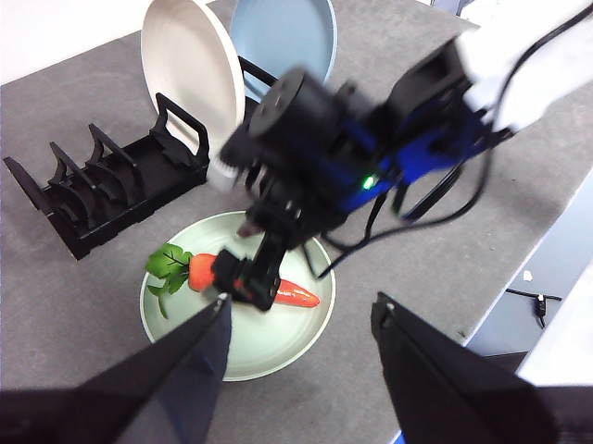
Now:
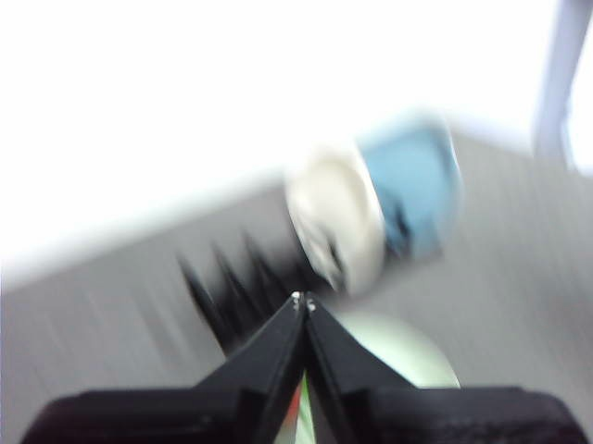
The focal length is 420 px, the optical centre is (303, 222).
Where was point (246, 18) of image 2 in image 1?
out of view
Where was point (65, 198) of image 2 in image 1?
out of view
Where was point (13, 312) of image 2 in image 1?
out of view
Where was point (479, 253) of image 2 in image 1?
hidden
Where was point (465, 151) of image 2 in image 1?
[356, 18]
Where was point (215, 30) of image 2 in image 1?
out of view
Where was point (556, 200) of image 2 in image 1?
hidden
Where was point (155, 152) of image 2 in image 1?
out of view
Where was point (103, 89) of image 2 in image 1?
out of view
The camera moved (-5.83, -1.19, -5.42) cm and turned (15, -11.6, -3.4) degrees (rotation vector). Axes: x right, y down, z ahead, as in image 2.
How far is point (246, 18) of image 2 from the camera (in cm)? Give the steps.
Same point in image 1: out of view, so can't triangulate
Estimated depth ≈ 78.1 cm
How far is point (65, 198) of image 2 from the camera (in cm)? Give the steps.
Same point in image 1: out of view, so can't triangulate
Estimated depth ≈ 74.5 cm
